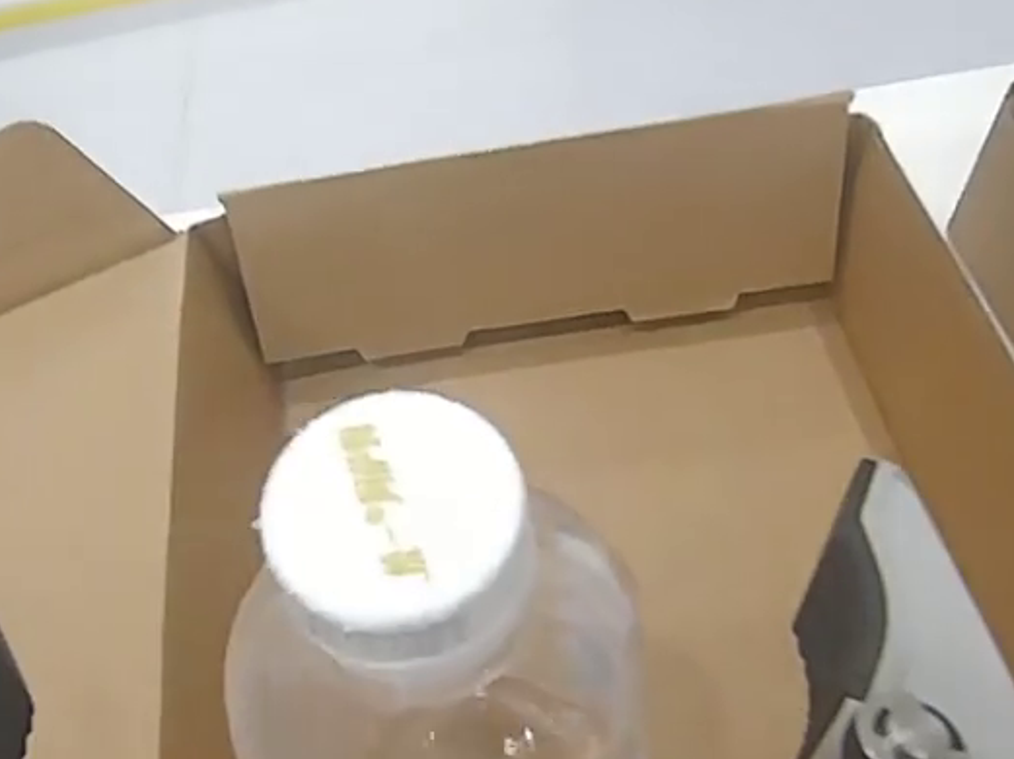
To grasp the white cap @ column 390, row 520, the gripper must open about 2.9 centimeters.
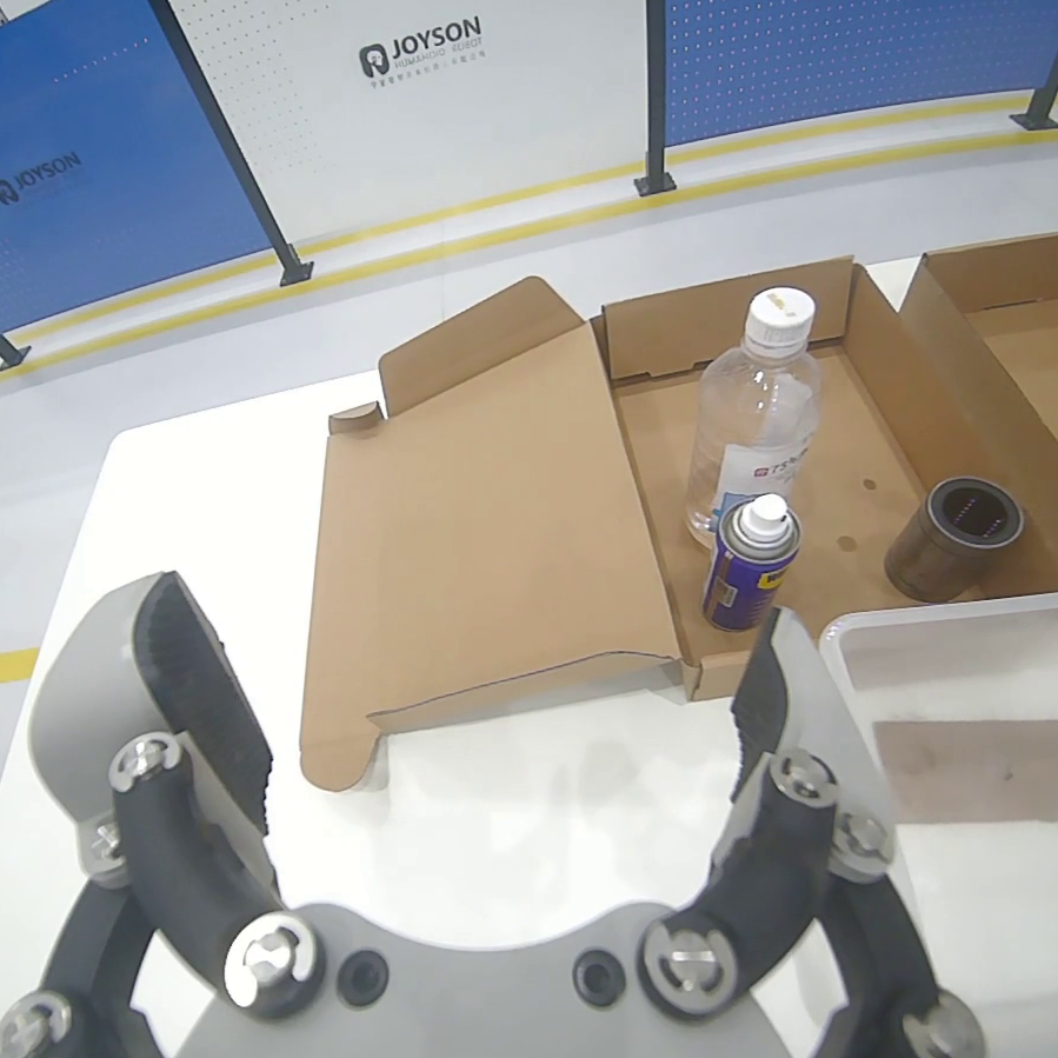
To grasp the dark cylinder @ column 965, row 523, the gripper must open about 5.1 centimeters.
